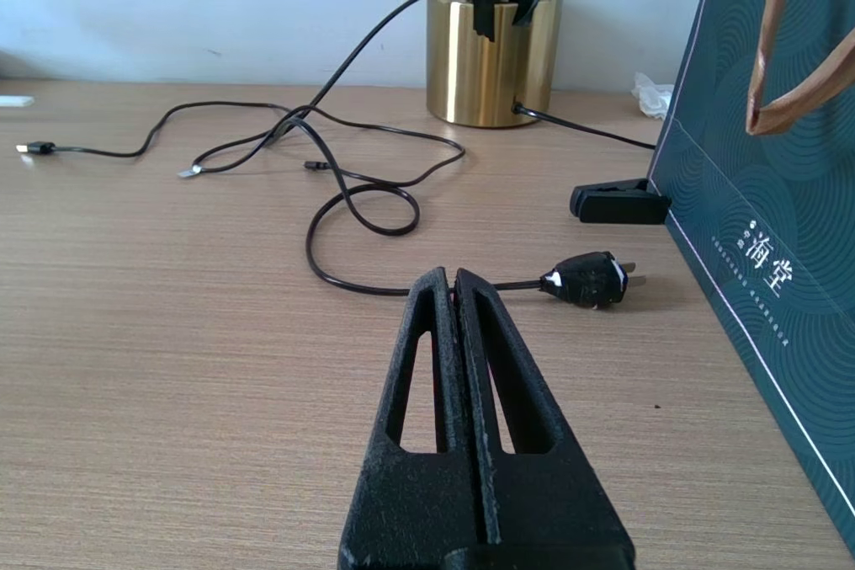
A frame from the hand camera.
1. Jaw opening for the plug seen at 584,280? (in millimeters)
30 mm
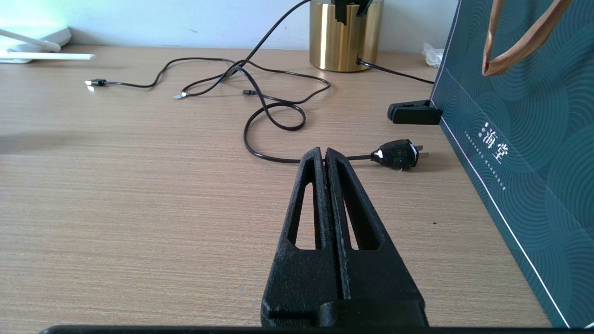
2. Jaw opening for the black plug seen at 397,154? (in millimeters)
31 mm
